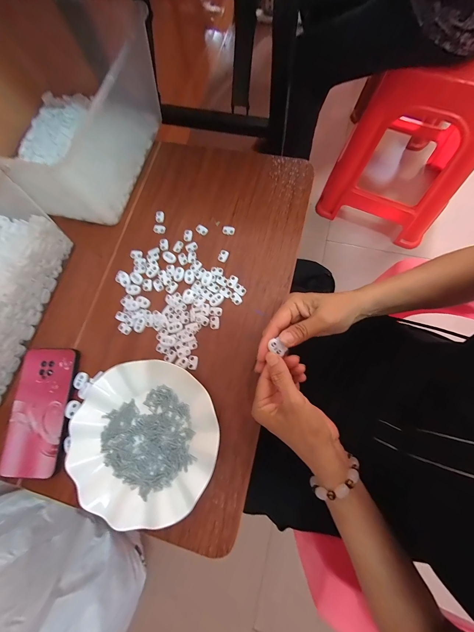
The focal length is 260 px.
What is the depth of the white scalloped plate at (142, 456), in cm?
32.1
